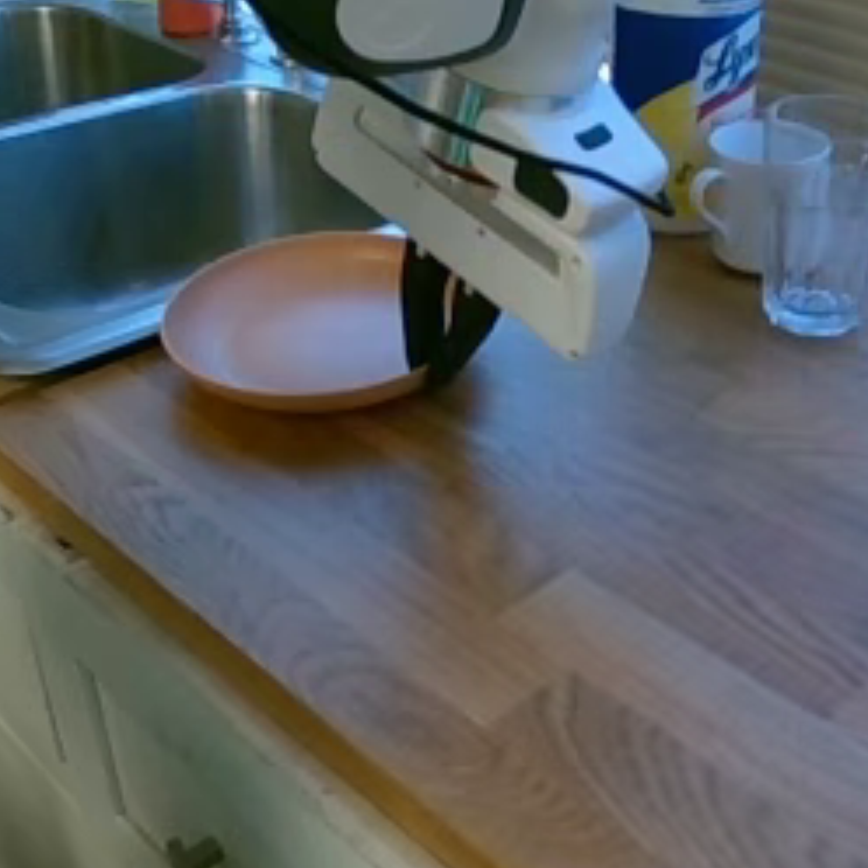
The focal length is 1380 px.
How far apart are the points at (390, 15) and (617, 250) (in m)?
0.159
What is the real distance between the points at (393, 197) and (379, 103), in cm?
4.9
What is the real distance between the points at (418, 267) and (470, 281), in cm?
3.8
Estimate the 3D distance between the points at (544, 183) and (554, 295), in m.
0.065
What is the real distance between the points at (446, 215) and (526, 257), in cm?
5.3
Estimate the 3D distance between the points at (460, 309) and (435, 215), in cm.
5.5
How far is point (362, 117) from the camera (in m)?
0.695
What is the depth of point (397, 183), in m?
0.696
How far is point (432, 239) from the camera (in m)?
0.696
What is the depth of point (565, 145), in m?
0.611
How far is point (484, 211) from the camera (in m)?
0.666
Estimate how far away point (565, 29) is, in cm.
58.3
